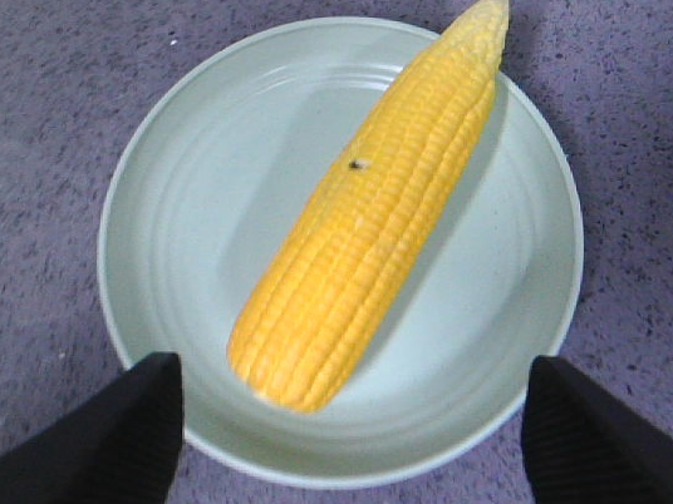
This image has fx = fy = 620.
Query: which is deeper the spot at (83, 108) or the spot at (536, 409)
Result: the spot at (83, 108)
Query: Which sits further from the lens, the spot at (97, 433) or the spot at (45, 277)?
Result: the spot at (45, 277)
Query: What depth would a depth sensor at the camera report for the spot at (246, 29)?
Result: 30.4 cm
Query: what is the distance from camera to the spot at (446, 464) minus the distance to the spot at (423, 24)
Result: -4.5 cm
